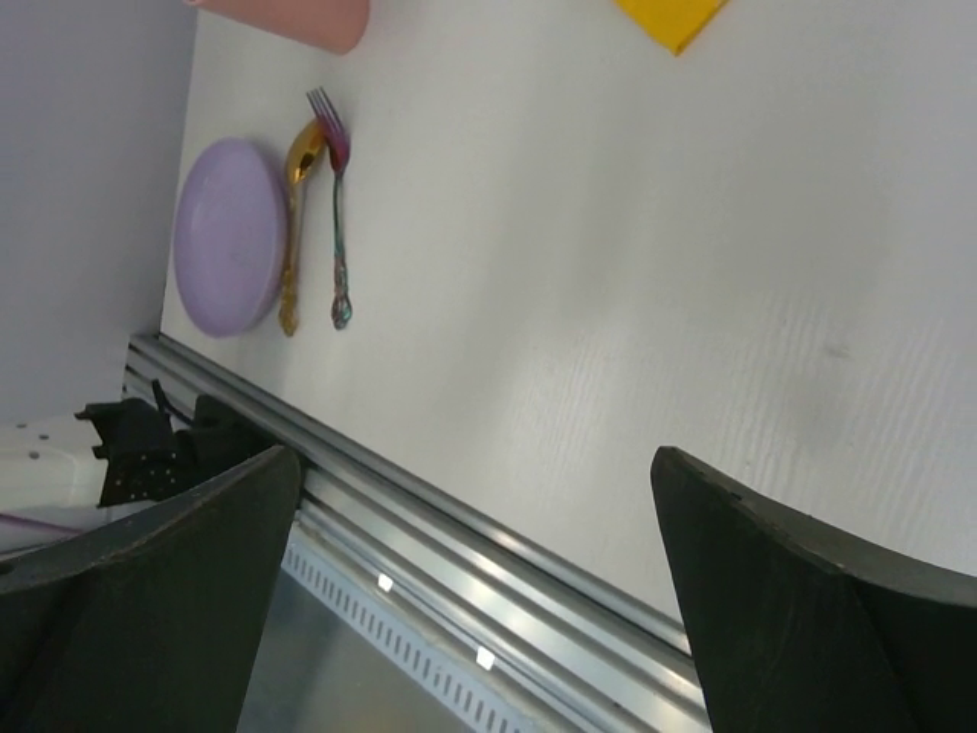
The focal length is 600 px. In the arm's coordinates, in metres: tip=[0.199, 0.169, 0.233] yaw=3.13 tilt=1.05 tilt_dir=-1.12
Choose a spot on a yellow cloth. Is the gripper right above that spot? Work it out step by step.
Yellow cloth: at (673, 22)
Going straight down, the gripper lands at: (726, 416)
Error right in the image ≈ -0.026 m
Error up in the image ≈ 0.224 m
Image right, in the arm's axes = (cos(yaw), sin(yaw)) = (cos(3.13), sin(3.13)) = (-1.000, 0.012)
Image up, in the arm's axes = (-sin(yaw), cos(yaw)) = (-0.012, -1.000)
Move = error right * image right + error up * image up = -0.026 * (-1.000, 0.012) + 0.224 * (-0.012, -1.000) = (0.023, -0.224) m
Goal = tip + move = (0.199, 0.169) + (0.023, -0.224) = (0.222, -0.055) m
Length of the move = sqrt(0.023^2 + (-0.224)^2) = 0.225 m
Lined up (within 0.02 m)? 0.225 >= 0.02, so no
